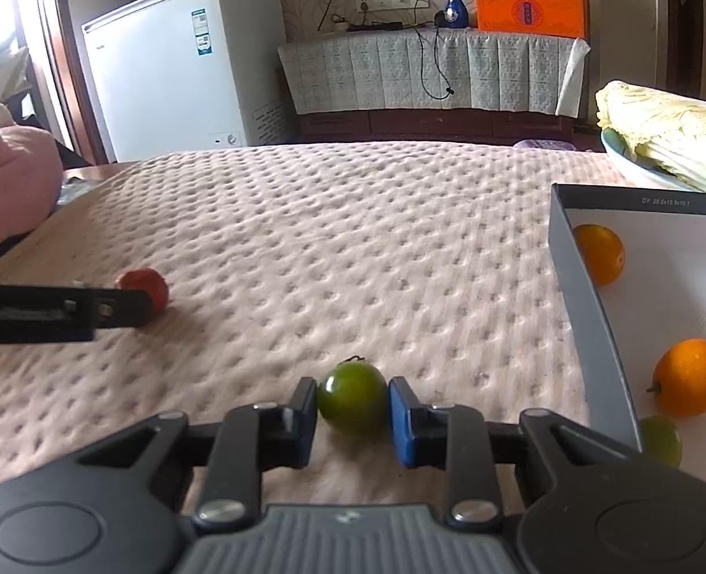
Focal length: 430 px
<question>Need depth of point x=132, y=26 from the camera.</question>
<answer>141.5 cm, roughly.</answer>
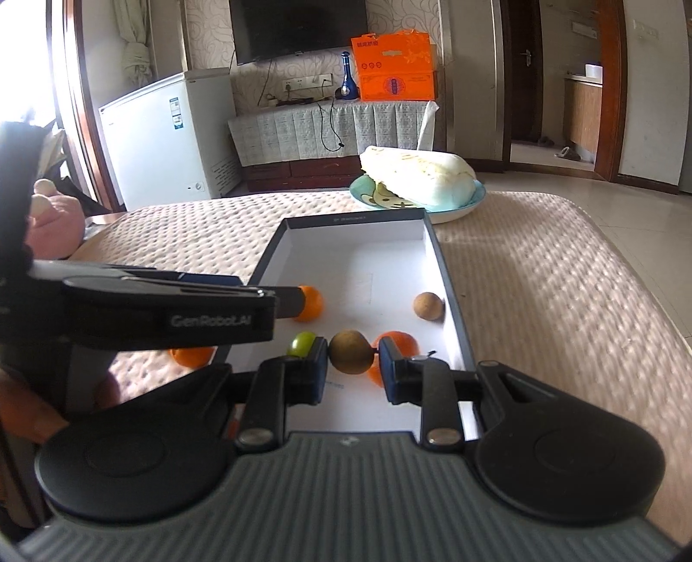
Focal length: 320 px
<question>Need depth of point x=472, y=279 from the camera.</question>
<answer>31.2 cm, roughly.</answer>
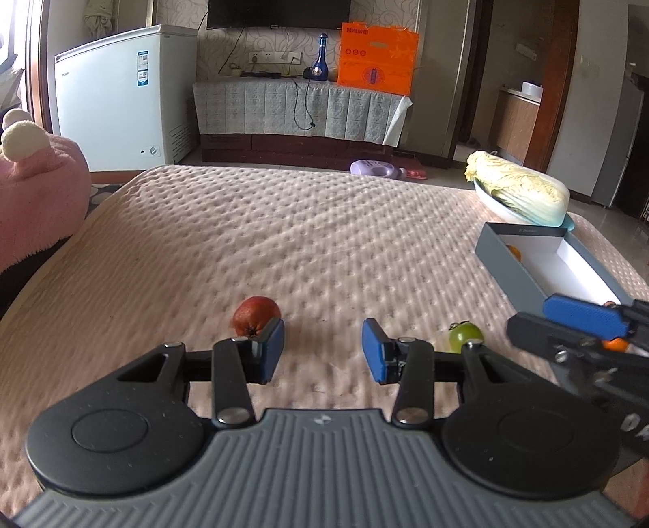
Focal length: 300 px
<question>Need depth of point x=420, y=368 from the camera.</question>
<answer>8.2 cm, roughly.</answer>
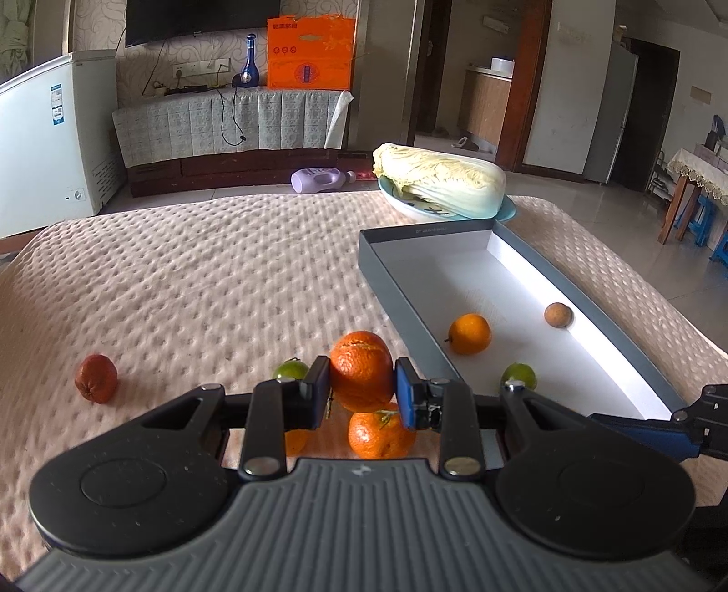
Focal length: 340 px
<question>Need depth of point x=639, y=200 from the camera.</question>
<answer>273.8 cm, roughly.</answer>
